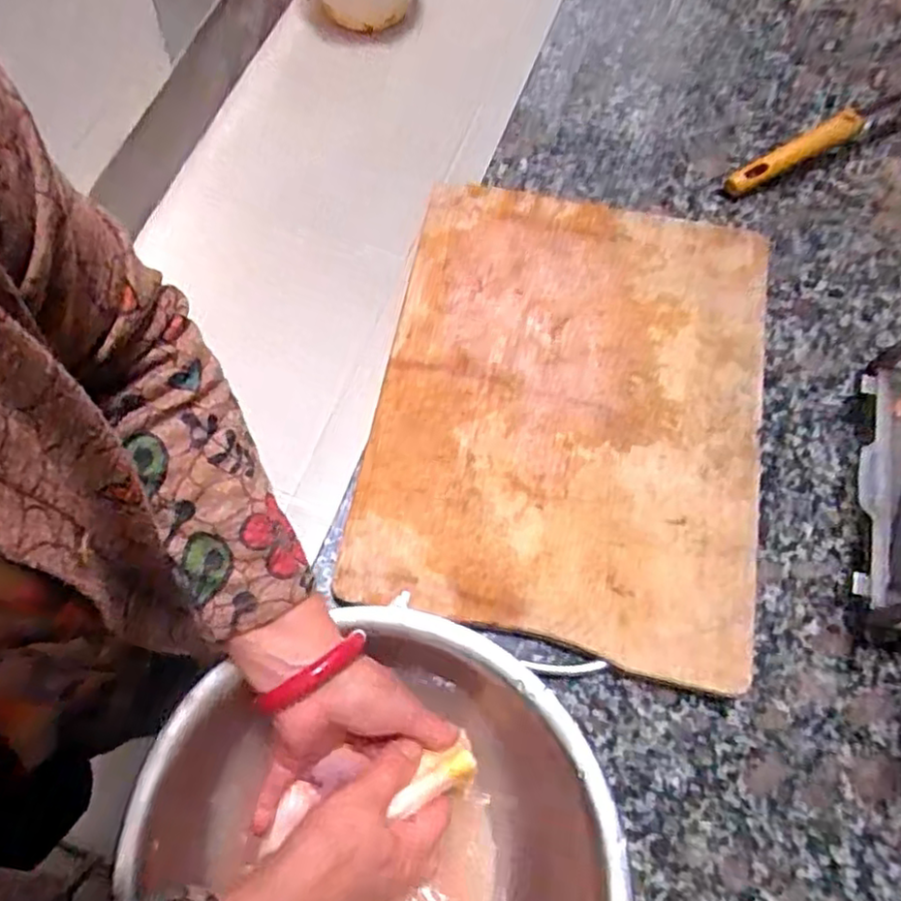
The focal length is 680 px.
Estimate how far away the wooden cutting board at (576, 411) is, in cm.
55.2
